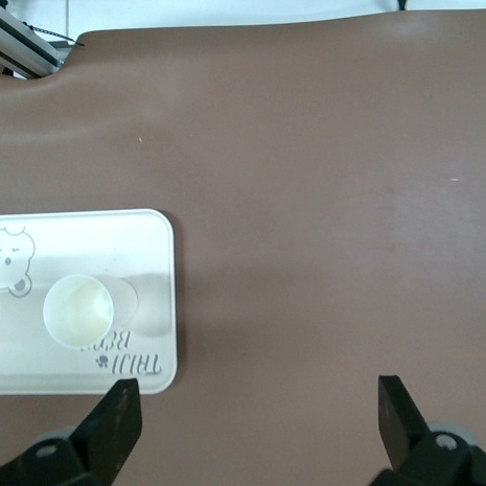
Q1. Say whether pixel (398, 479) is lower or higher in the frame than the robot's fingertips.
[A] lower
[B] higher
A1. [A]

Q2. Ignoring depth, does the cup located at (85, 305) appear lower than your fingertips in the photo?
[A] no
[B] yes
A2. [A]

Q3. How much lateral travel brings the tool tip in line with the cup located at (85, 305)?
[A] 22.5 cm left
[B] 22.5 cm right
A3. [A]

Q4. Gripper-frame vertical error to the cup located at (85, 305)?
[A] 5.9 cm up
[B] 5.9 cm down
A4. [B]

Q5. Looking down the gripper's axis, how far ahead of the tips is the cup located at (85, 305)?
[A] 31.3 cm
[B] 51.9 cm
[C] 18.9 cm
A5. [A]

